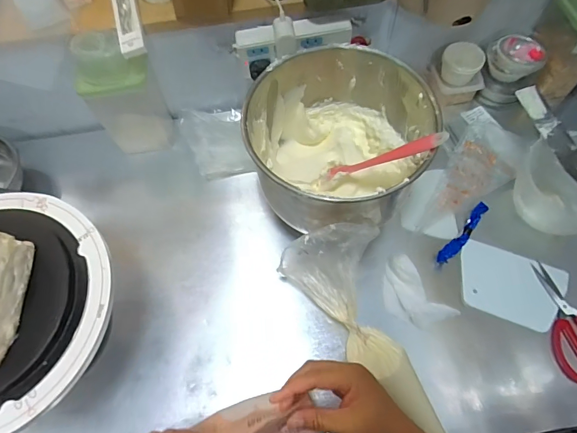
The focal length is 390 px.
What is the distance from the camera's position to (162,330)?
562mm

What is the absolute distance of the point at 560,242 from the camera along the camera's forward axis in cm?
66.6

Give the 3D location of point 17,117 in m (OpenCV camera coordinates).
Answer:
(-0.466, -0.170, 0.677)

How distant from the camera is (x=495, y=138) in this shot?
2.115ft

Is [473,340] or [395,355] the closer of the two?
[395,355]

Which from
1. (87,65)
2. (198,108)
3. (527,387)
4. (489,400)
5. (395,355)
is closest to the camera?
(395,355)

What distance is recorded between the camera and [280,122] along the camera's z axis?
23.56 inches

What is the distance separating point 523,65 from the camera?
70.0 centimetres

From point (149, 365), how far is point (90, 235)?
0.663 feet

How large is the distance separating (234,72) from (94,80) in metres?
0.215

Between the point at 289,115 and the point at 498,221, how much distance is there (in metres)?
0.401

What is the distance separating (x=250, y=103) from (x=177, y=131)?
0.814ft

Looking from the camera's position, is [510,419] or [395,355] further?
[510,419]

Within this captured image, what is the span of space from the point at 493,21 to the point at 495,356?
3.303 feet

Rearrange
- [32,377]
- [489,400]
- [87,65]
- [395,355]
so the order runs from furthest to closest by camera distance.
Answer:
1. [489,400]
2. [87,65]
3. [395,355]
4. [32,377]

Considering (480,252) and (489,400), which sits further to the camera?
(489,400)

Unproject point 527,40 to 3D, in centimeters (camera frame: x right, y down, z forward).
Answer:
(42.8, -31.5, 70.6)

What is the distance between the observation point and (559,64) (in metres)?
0.698

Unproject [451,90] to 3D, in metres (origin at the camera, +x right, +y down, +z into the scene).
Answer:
(0.293, -0.228, 0.709)

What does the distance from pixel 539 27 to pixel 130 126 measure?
75.4 centimetres

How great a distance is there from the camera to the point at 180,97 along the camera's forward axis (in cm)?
68.5

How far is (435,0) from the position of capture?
0.528 metres

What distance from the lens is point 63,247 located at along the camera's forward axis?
0.466 meters
